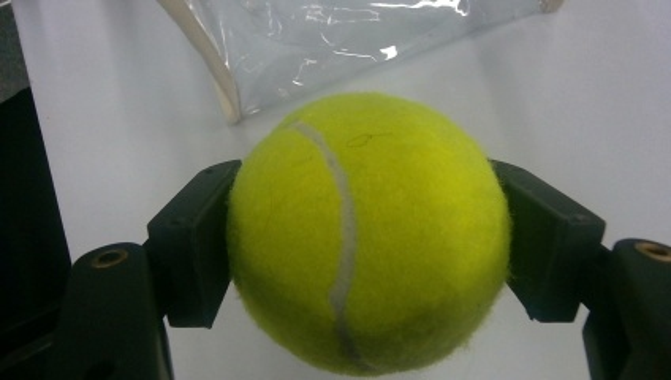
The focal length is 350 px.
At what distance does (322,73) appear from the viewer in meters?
0.254

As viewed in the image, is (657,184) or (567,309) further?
(657,184)

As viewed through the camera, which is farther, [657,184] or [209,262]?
[657,184]

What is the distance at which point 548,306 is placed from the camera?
0.077m

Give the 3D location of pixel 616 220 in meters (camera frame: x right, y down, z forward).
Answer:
(0.186, 0.021, 0.226)

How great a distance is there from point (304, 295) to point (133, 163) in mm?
249

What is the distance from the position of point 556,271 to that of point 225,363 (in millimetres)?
236

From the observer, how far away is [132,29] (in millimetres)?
274

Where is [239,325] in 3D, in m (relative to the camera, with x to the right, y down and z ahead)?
(-0.068, 0.097, 0.245)

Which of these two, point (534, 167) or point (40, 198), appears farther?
point (40, 198)

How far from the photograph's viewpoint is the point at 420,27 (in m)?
0.249

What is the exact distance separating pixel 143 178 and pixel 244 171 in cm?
21.5

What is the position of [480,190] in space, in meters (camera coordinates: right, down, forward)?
(0.032, 0.000, 0.075)

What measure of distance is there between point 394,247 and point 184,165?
0.232m

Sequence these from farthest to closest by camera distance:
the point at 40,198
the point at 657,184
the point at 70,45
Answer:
the point at 40,198, the point at 70,45, the point at 657,184

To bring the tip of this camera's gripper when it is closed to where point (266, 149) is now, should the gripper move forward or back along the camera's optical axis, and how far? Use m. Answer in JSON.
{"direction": "back", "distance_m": 0.030}

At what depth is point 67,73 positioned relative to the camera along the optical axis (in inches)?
10.91

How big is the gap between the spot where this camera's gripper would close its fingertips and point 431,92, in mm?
164

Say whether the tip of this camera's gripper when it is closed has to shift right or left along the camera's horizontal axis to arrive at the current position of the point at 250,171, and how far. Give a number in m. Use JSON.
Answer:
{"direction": "left", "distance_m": 0.029}

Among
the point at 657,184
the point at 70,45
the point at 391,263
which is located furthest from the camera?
the point at 70,45

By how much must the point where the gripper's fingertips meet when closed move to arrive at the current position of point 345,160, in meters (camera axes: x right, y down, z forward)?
(-0.007, -0.013, -0.041)

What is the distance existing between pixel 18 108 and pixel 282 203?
1.609 feet

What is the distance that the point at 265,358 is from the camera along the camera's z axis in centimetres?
24.1

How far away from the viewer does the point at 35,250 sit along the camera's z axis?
1.145 ft

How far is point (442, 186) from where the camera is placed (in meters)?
0.070

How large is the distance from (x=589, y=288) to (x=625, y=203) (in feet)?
0.685

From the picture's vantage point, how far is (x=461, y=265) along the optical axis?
68mm
